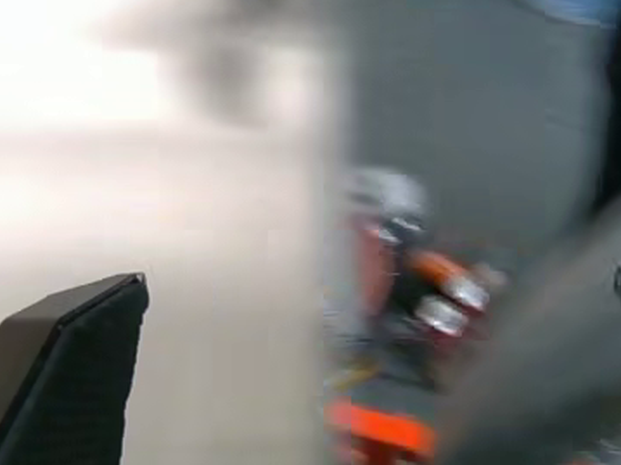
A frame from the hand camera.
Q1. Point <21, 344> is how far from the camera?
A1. About 7.4 cm.

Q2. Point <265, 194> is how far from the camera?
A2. About 19.3 cm.

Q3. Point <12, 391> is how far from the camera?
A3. About 6.7 cm.

